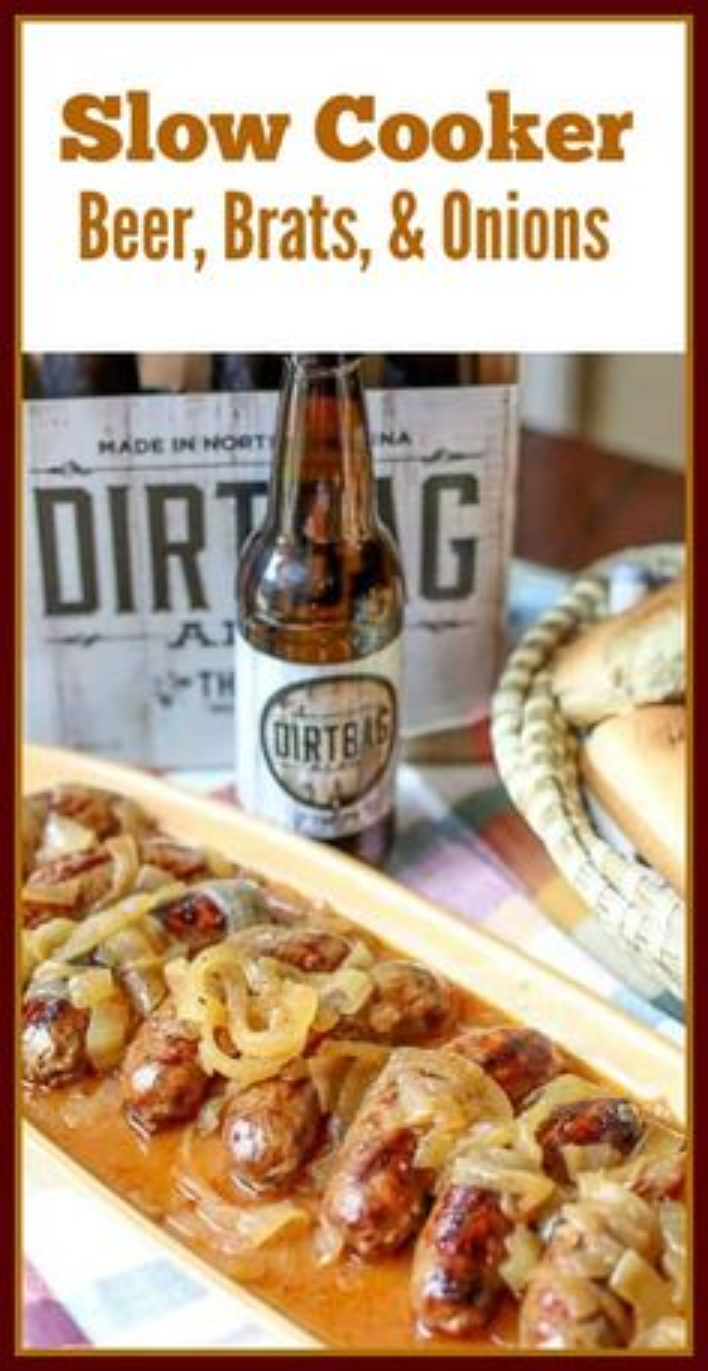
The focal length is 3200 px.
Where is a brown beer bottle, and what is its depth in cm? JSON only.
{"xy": [322, 625], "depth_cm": 116.9}
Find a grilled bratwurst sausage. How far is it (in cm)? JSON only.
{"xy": [472, 1207], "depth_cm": 99.1}
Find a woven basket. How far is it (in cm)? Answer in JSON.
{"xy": [559, 778], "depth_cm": 118.4}
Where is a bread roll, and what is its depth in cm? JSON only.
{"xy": [643, 781], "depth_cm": 117.3}
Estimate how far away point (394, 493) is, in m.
1.265
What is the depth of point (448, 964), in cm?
111.1
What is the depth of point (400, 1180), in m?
1.008
